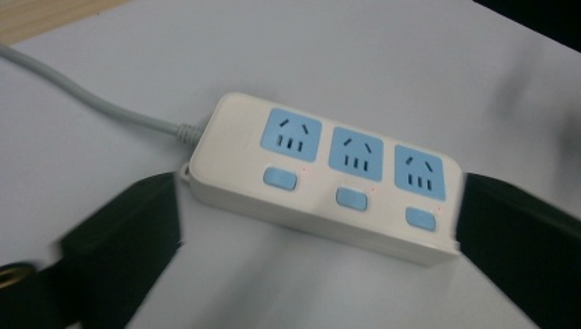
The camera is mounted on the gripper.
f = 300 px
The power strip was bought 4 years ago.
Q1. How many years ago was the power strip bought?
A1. The power strip was bought 4 years ago.

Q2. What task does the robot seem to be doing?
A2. Possibly reaching to pick something up

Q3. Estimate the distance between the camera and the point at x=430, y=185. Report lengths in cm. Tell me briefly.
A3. Roughly 18.5 centimeters from the viewpoint.

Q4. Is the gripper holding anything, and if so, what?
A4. Nothing that can be clearly seen

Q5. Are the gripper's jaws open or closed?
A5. Open

